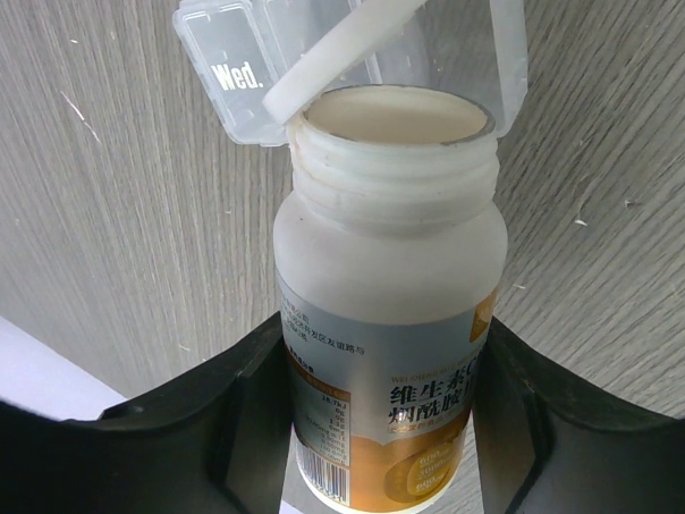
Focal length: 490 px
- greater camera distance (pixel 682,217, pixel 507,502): pixel 682,217
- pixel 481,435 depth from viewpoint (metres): 0.11
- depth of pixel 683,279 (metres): 0.13
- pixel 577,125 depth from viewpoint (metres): 0.12
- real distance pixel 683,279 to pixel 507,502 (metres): 0.09
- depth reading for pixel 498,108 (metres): 0.12
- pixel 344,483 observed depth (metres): 0.12
